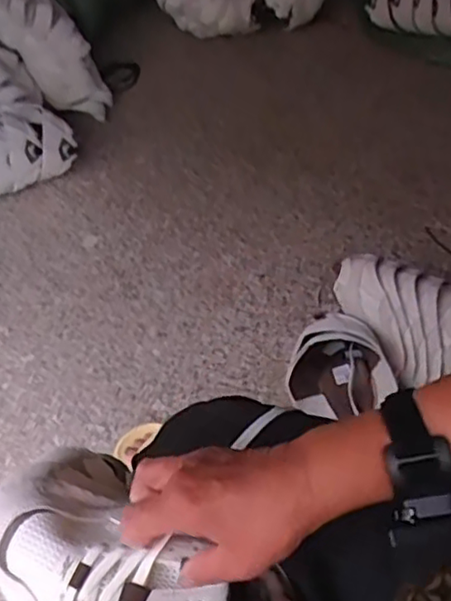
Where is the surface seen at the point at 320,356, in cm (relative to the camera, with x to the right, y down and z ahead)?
(15.1, 8.9, 98.0)

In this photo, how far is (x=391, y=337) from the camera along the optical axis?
2.900 feet

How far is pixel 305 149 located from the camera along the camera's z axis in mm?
1306

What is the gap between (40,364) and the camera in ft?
3.52

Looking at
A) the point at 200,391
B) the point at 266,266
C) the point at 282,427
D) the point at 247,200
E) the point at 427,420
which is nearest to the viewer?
the point at 427,420

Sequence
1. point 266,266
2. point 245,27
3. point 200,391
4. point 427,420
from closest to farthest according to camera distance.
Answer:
1. point 427,420
2. point 200,391
3. point 266,266
4. point 245,27

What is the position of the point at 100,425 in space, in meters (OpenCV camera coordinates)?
(-0.195, 0.197, 0.978)

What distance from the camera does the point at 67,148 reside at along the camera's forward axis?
1.35m

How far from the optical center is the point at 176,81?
1608 millimetres

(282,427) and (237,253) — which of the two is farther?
(237,253)

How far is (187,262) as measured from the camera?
1.18 meters

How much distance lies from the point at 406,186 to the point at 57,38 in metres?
0.90

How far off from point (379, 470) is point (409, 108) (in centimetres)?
119.6

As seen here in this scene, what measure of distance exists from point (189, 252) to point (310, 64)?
60.1 centimetres

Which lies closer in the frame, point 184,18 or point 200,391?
point 200,391

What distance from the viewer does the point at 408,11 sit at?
1491 millimetres

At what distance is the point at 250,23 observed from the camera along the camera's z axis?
1.67 metres

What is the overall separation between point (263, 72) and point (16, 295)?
81.1cm

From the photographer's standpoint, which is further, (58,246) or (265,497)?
(58,246)

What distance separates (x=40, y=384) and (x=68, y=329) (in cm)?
11.7

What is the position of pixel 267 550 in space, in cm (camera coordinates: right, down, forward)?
(2.4, 14.2, 34.8)

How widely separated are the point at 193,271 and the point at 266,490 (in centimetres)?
83.6

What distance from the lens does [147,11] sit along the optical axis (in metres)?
1.63
